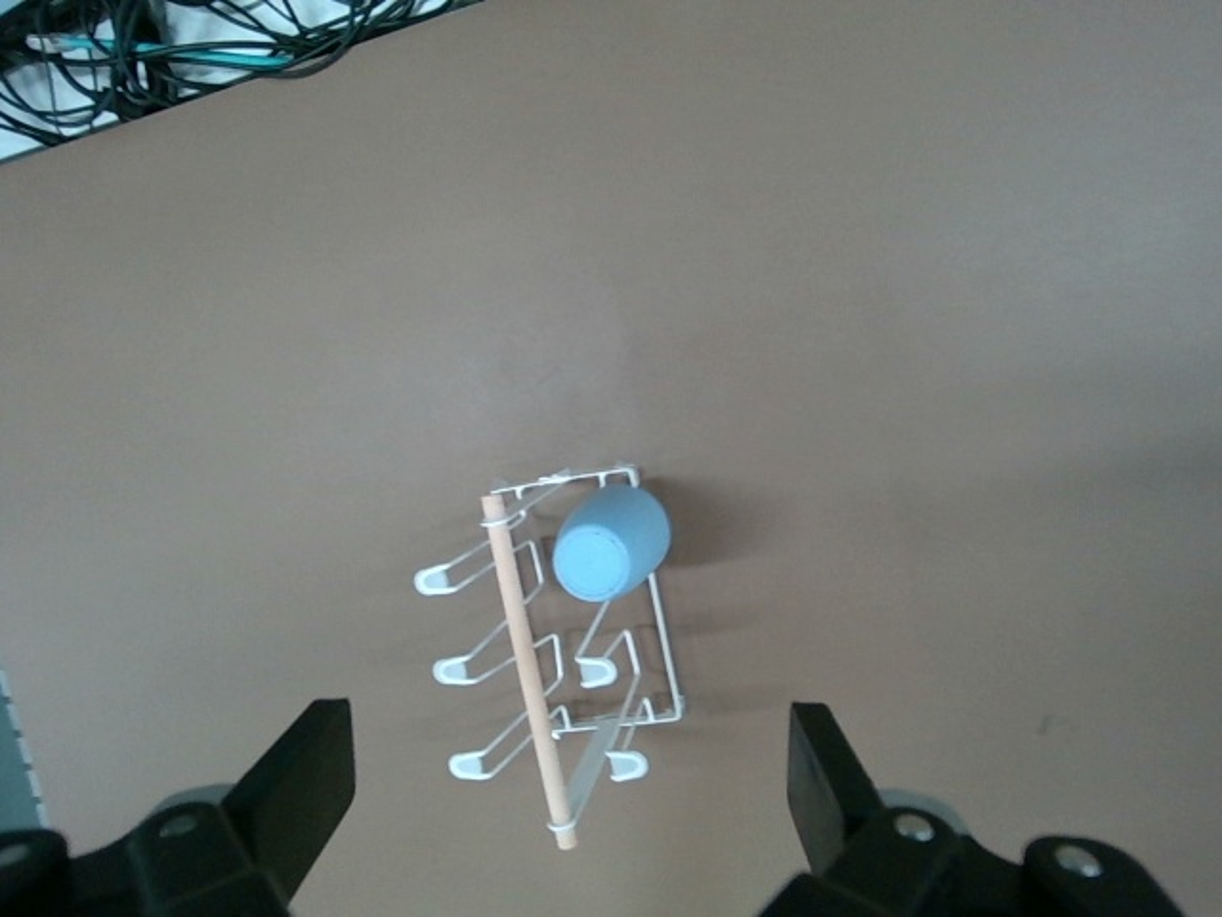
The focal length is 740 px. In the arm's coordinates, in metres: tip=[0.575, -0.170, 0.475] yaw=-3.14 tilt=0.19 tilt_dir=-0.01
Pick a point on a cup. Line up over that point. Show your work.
Cup: pixel (611, 543)
Going straight down, the gripper lands at: (714, 491)
Error right in the image ≈ -0.055 m
Error up in the image ≈ -0.015 m
Image right, in the arm's axes = (cos(yaw), sin(yaw)) = (cos(-3.14), sin(-3.14)) = (-1.000, -0.002)
Image up, in the arm's axes = (-sin(yaw), cos(yaw)) = (0.002, -1.000)
Move = error right · image right + error up · image up = -0.055 · (-1.000, -0.002) + (-0.015) · (0.002, -1.000) = (0.055, 0.015) m
Target = tip + move = (0.575, -0.170) + (0.055, 0.015) = (0.630, -0.155) m
Distance to move = √(0.055² + 0.015²) = 0.057 m
Already lined up (within 0.02 m)? 0.057 ≥ 0.02, so no
